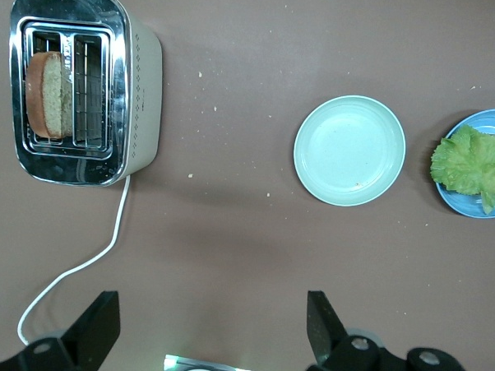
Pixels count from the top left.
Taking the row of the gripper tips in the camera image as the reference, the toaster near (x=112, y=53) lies above it.
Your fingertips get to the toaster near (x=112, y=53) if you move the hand 0.142 metres left, 0.194 metres up and 0.246 metres forward.
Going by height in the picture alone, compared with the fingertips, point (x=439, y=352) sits lower.
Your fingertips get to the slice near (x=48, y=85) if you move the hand 0.207 metres left, 0.151 metres up and 0.217 metres forward.
